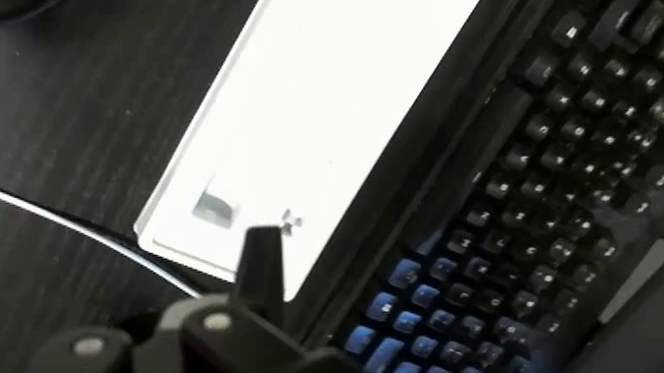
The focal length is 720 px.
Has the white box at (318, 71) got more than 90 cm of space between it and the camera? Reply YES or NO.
NO
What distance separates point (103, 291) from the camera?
39.2 cm
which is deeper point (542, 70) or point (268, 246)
Point (542, 70)
